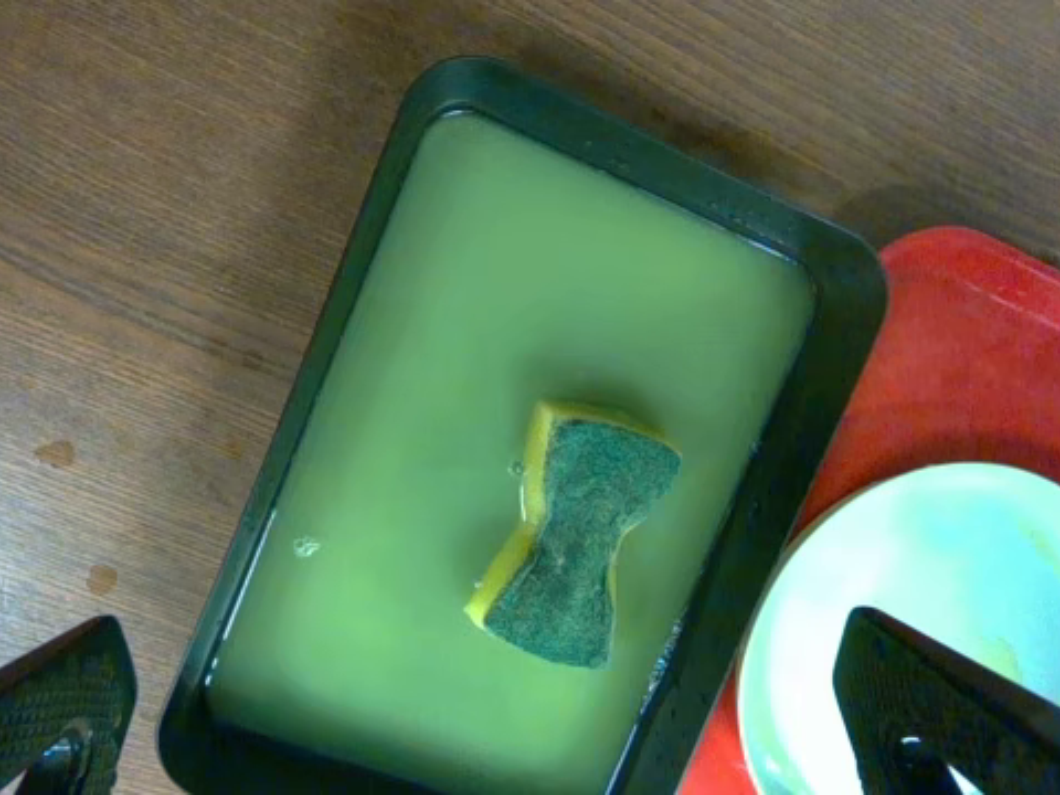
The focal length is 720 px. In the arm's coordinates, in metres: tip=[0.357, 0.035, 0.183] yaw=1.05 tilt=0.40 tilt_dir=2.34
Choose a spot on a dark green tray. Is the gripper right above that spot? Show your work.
Dark green tray: at (378, 354)
Where the gripper would land: (430, 451)
Error right in the picture ≈ -0.021 m
Error up in the picture ≈ 0.039 m
Picture right, in the arm's axes = (cos(yaw), sin(yaw)) = (cos(1.05), sin(1.05)) = (0.498, 0.867)
Picture up, in the arm's axes = (-sin(yaw), cos(yaw)) = (-0.867, 0.498)
Move = error right × picture right + error up × picture up = -0.021 × (0.498, 0.867) + 0.039 × (-0.867, 0.498) = (-0.044, 0.001) m
Target = tip + move = (0.357, 0.035) + (-0.044, 0.001) = (0.313, 0.036) m
Distance to move = √((-0.044)² + 0.001²) = 0.044 m
Lined up (within 0.02 m)? 0.044 ≥ 0.02, so no
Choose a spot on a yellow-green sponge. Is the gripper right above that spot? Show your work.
Yellow-green sponge: at (581, 537)
Where the gripper would land: (430, 451)
Error right in the picture ≈ 0.054 m
Error up in the picture ≈ -0.029 m
Picture right, in the arm's axes = (cos(yaw), sin(yaw)) = (cos(1.05), sin(1.05)) = (0.498, 0.867)
Picture up, in the arm's axes = (-sin(yaw), cos(yaw)) = (-0.867, 0.498)
Move = error right × picture right + error up × picture up = 0.054 × (0.498, 0.867) + (-0.029) × (-0.867, 0.498) = (0.052, 0.032) m
Target = tip + move = (0.357, 0.035) + (0.052, 0.032) = (0.409, 0.067) m
Distance to move = √(0.052² + 0.032²) = 0.061 m
Lined up (within 0.02 m)? 0.061 ≥ 0.02, so no
